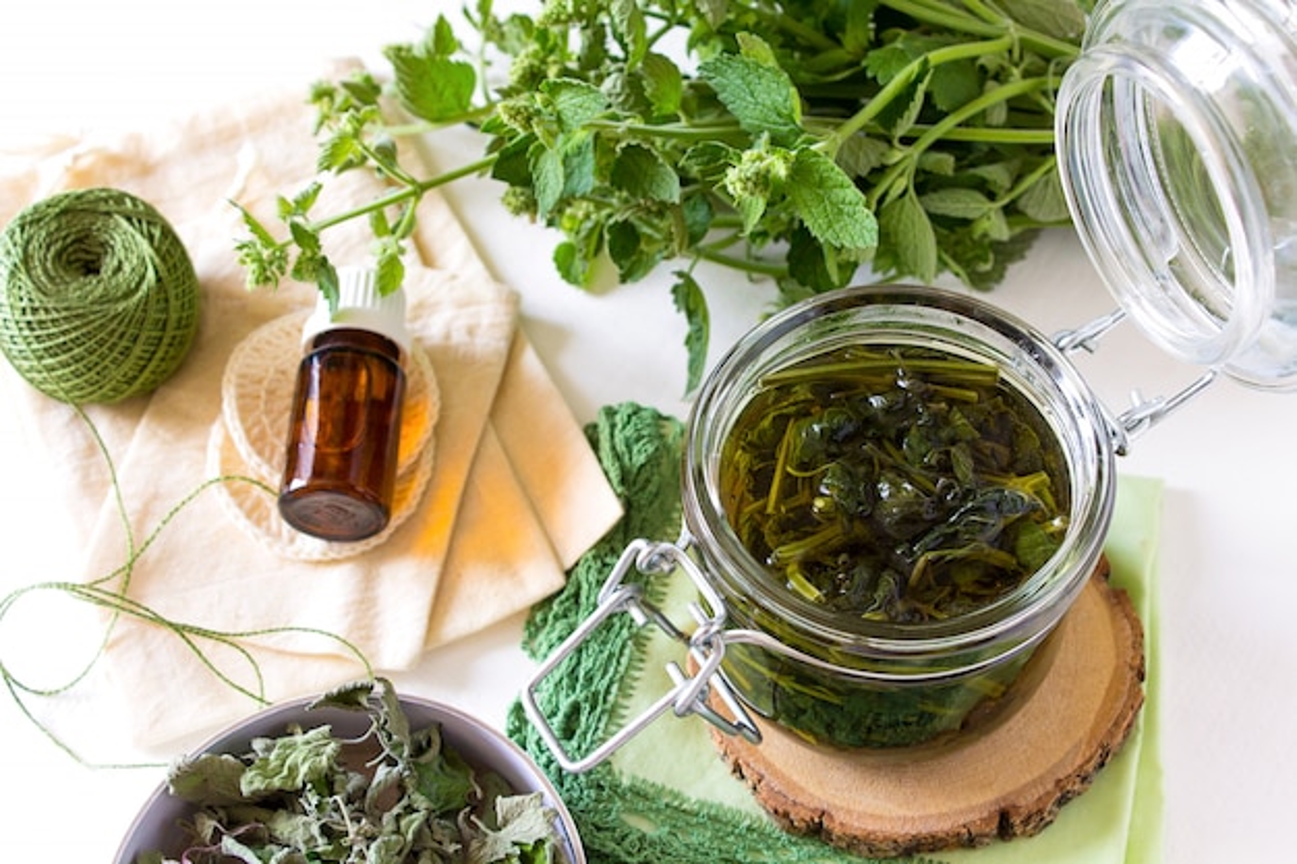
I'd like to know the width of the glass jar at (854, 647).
9.0 cm

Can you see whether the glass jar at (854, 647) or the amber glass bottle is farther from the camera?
The amber glass bottle

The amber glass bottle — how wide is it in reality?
2.6 cm

